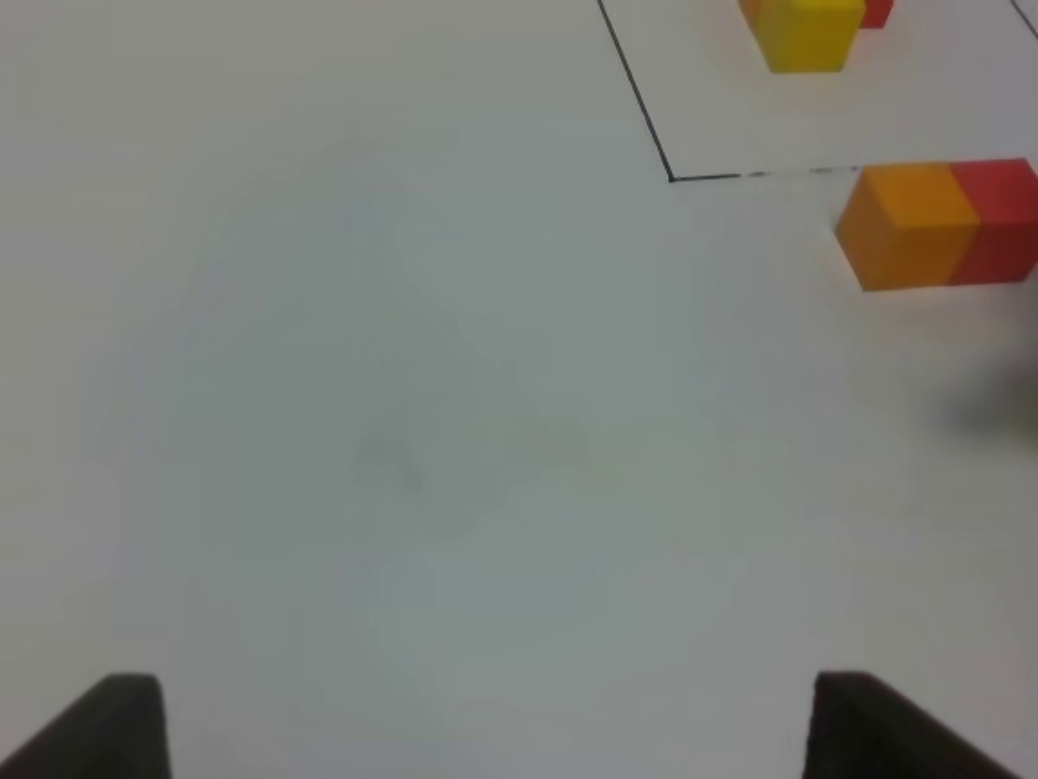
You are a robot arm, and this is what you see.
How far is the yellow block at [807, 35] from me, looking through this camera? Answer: That's 58.4 centimeters.
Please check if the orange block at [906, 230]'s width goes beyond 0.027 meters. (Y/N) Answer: Y
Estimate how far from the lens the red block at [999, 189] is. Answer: Roughly 48.6 centimeters from the viewpoint.
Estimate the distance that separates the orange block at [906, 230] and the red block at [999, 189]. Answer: I'd say 4.7 centimeters.
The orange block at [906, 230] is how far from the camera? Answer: Looks like 47.9 centimeters.
